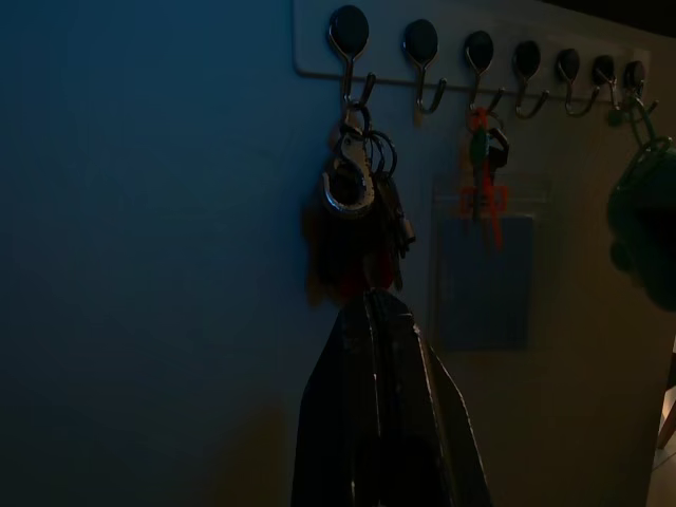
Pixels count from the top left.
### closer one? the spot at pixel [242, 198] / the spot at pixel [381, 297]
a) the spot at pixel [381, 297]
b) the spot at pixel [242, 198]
a

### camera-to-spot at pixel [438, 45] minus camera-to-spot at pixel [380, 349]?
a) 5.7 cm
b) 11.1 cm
b

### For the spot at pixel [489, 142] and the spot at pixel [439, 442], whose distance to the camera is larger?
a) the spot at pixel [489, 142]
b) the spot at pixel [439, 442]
a

